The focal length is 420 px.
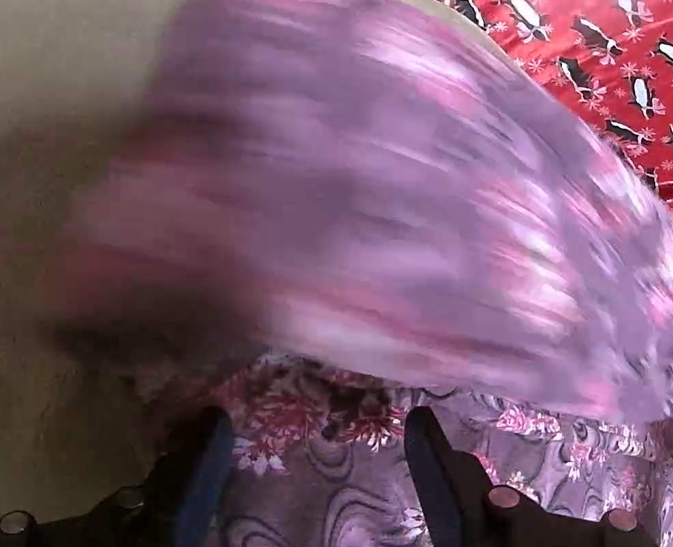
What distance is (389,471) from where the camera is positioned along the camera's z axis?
0.113 meters

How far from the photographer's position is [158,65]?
0.123 meters

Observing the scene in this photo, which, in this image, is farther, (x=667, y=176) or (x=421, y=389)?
(x=667, y=176)

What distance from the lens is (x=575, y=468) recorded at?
0.492 ft

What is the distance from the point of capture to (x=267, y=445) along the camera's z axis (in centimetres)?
10.2

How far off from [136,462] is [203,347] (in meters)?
0.034

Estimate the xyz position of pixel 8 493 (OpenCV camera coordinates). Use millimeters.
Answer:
(-79, 51, 67)

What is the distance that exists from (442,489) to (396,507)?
3.6cm

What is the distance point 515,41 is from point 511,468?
36.7 centimetres

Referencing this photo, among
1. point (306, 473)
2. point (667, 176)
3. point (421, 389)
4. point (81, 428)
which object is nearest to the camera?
point (81, 428)

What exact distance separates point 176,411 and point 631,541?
0.108 meters

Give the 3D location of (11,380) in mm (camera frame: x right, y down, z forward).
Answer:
(-79, 24, 77)

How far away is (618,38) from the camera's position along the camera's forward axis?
0.916 ft

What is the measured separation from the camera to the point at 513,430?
0.140 m

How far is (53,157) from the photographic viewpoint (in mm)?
98

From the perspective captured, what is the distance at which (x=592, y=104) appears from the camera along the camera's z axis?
350mm

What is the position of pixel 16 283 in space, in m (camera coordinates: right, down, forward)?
(-0.081, 0.001, 0.084)

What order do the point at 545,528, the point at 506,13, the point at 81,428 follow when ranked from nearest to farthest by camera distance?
the point at 545,528
the point at 81,428
the point at 506,13

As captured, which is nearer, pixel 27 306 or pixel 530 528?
pixel 530 528

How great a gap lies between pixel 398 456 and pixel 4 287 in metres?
0.121

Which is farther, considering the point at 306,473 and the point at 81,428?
the point at 306,473

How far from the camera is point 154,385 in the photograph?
0.094 meters
